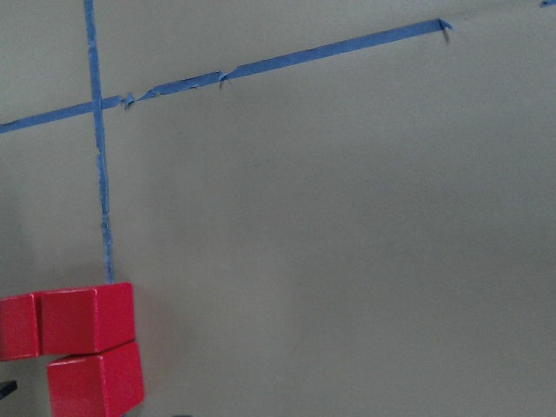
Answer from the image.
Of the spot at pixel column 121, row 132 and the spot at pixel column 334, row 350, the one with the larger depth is the spot at pixel column 121, row 132.
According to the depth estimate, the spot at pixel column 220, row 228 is 343 millimeters from the camera.
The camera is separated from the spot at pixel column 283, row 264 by 328 millimeters.
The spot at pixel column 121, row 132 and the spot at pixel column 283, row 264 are 195 millimeters apart.
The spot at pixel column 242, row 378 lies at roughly 327 millimeters from the camera.
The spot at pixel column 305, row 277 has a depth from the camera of 323 millimeters.
